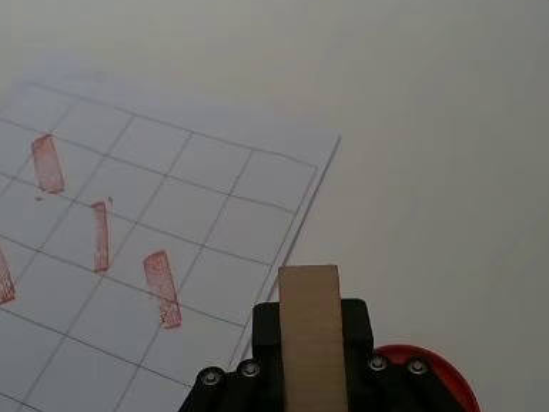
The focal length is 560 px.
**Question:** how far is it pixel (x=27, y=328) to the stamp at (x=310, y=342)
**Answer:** ~17.1 cm

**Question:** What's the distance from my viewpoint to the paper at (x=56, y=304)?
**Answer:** ~28.0 cm

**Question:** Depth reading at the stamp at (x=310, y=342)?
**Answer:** ~16.2 cm

